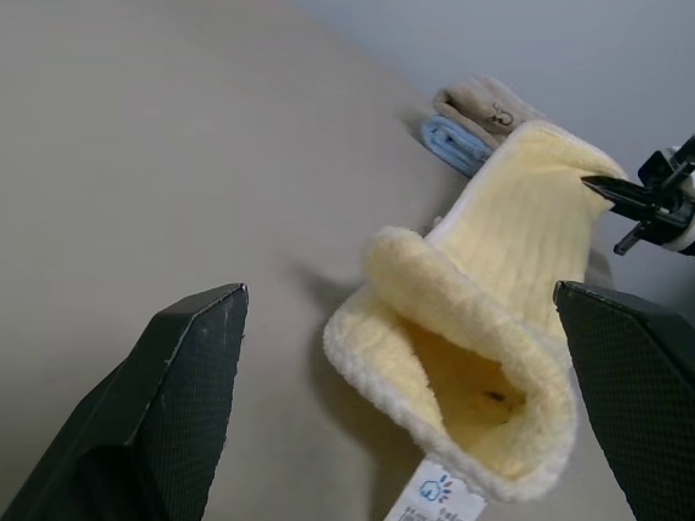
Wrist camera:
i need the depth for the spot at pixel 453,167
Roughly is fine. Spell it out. twenty-two inches
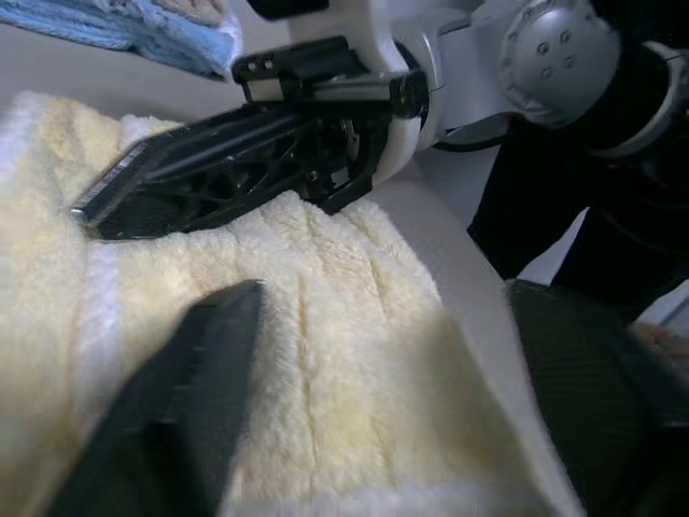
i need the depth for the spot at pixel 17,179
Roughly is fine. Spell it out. four inches
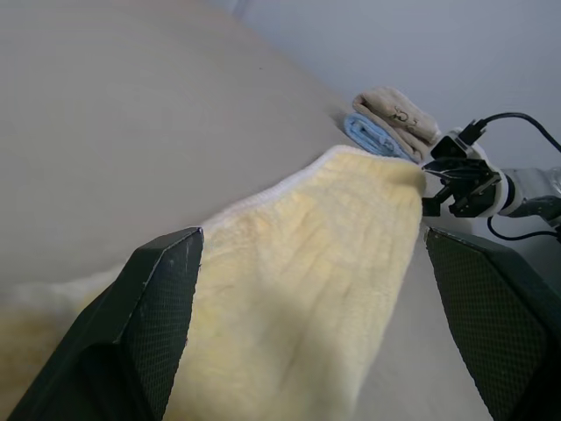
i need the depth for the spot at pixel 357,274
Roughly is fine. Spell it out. nine inches
